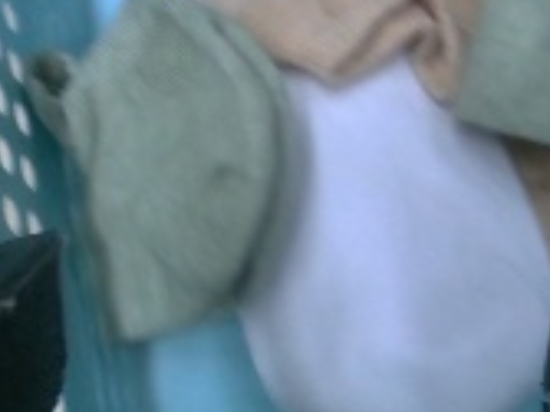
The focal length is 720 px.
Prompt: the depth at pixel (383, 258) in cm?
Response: 18

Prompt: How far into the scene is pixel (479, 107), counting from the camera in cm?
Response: 17

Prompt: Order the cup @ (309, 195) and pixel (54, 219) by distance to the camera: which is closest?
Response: not in the image

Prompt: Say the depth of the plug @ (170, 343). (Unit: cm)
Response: not in view

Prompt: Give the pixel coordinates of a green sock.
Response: (176, 176)

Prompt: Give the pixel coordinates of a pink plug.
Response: no pink plug visible

